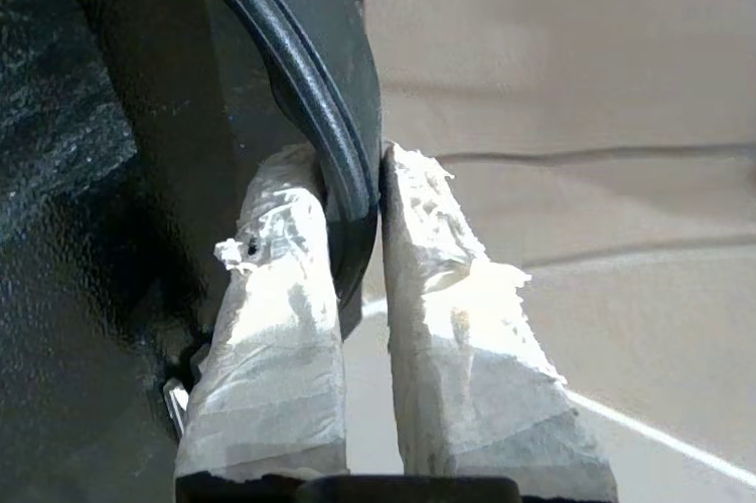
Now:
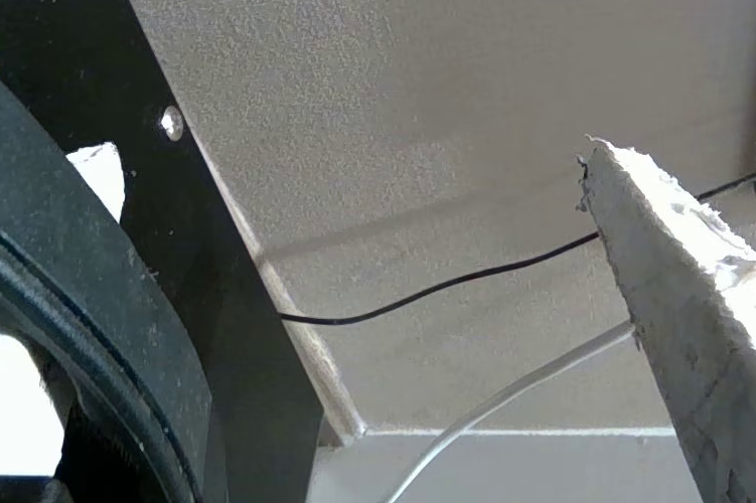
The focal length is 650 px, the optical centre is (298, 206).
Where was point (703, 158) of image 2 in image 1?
[537, 142]
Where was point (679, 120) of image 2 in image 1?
[523, 100]
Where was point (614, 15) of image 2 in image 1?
out of view
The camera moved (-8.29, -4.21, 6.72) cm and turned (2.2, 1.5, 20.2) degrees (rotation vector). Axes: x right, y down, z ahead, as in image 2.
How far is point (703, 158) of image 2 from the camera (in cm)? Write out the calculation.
In image 1: (537, 142)
Lens distortion: small
With the camera's turn undone = (537, 142) rotated by (-2.2, -1.5, -20.2) degrees = (485, 93)
Shift in x = 485 - 703 = -218 px
Pixels from centre = 485 - 298 = 187 px
Depth = (focal length * move right - pixels from centre * move ahead) / shift = (650 * (-8.29) - 187 * 6.72) / (-218) = (-5388.5 - 1256.64) / (-218) = -6645.14 / (-218) = 30.5 cm
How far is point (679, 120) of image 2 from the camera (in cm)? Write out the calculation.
In image 1: (523, 100)
Lens distortion: small
With the camera's turn undone = (523, 100) rotated by (-2.2, -1.5, -20.2) degrees = (458, 59)
Shift in x = 458 - 679 = -221 px
Pixels from centre = 458 - 298 = 160 px
Depth = (focal length * move right - pixels from centre * move ahead) / shift = (650 * (-8.29) - 160 * 6.72) / (-221) = (-5388.5 - 1075.2) / (-221) = -6463.7 / (-221) = 29.2 cm
